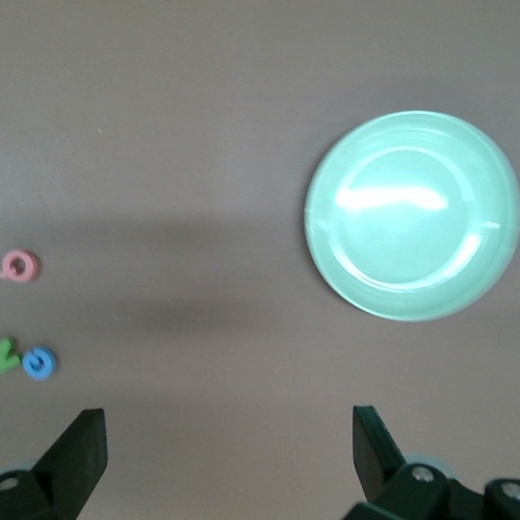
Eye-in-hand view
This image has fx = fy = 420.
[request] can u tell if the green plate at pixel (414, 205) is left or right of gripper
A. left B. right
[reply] B
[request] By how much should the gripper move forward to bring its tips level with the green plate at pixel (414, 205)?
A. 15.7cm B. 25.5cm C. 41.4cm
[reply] B
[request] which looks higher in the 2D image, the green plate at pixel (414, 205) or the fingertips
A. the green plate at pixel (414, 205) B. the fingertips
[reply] A
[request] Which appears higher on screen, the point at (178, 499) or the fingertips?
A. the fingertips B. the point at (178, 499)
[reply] A
